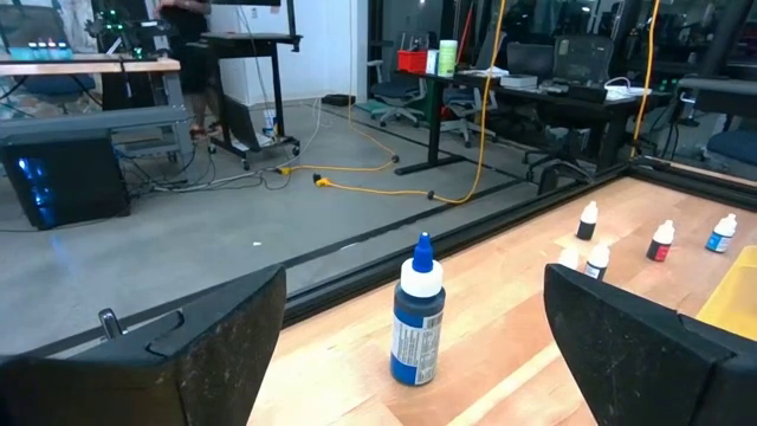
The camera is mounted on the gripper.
will need to grip the blue-capped bottle at (419, 291), how wide is it
In millimetres, please.
31

What's nearer the camera in this picture, the blue-capped bottle at (419, 291) or the yellow tray?
blue-capped bottle

